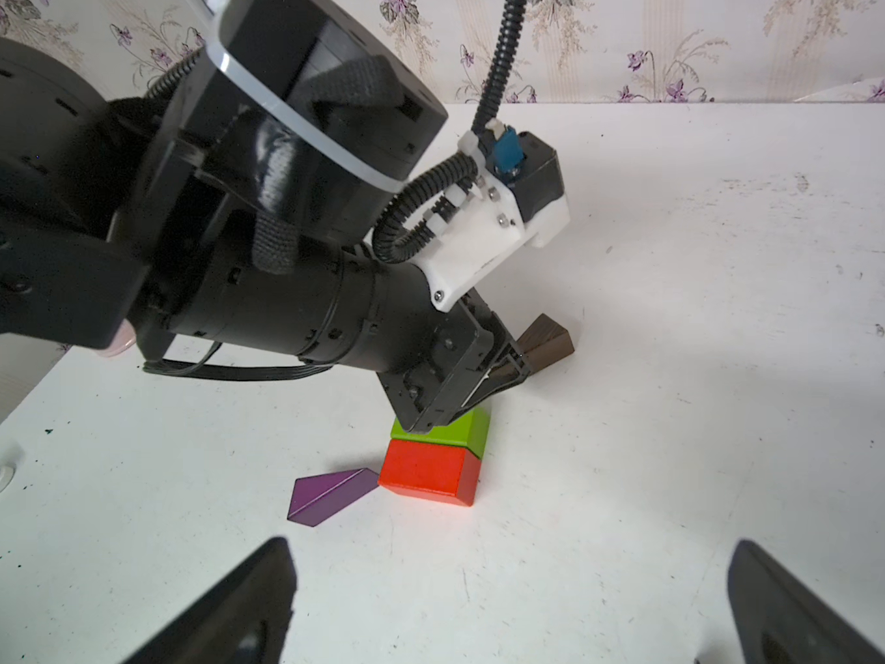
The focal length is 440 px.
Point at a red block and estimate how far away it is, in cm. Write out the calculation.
Position in the image: (428, 471)
Opposite edges: (384, 462), (477, 479)
Apparent size = sqrt((477 - 384)**2 + (479 - 462)**2) = 95 px
True size ~ 6.4 cm
Distance = focal length * true size / apparent size = 440 * 6.4 / 95 = 29.6 cm
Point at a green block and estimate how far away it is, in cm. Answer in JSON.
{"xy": [467, 433], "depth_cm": 29.2}
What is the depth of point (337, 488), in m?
0.31
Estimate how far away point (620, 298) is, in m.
0.35
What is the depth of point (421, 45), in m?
0.58
